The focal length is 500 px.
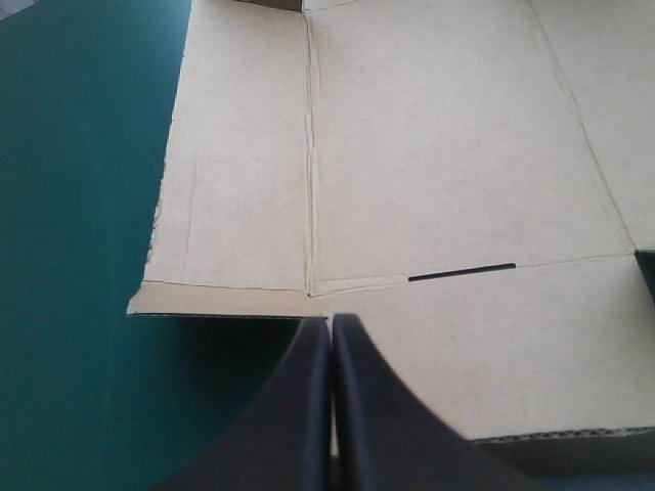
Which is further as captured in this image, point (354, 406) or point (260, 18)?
point (260, 18)

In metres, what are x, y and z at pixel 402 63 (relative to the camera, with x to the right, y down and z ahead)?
(0.062, -0.122, 0.396)

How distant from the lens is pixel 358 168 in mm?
354

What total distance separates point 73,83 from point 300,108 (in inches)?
10.06

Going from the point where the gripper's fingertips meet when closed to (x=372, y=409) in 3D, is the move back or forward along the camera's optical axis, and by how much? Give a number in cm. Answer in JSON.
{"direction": "back", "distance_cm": 4.3}

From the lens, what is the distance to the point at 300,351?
0.097 meters

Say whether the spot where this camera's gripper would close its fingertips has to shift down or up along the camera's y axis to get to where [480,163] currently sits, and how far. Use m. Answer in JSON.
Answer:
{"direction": "up", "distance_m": 0.069}

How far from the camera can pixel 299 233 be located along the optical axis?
0.335m

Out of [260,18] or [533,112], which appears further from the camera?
[260,18]

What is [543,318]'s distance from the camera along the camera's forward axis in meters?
0.267

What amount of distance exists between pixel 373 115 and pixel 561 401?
0.739 feet

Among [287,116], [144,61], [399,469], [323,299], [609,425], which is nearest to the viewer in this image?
[399,469]

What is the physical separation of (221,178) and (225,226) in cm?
3.9

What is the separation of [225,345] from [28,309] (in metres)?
0.161

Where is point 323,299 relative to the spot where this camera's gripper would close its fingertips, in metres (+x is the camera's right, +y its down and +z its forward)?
(-0.001, 0.017, 0.188)

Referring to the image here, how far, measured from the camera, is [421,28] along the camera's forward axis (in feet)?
1.351

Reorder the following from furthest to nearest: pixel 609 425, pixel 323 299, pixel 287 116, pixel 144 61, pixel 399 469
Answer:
1. pixel 144 61
2. pixel 287 116
3. pixel 323 299
4. pixel 609 425
5. pixel 399 469

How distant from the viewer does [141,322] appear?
334 millimetres

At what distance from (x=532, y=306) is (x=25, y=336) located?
32.9 centimetres

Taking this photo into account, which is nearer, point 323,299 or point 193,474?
point 193,474

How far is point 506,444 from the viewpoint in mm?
242

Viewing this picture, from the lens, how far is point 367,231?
0.324m

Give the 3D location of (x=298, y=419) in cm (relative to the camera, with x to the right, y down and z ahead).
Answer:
(-0.4, 3.0, 7.5)

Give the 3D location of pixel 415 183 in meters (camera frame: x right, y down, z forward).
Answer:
(0.060, -0.024, 0.334)

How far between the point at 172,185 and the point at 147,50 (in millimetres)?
225

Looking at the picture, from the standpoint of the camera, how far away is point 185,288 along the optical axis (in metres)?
0.295

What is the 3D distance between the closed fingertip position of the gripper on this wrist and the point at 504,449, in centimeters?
16.6
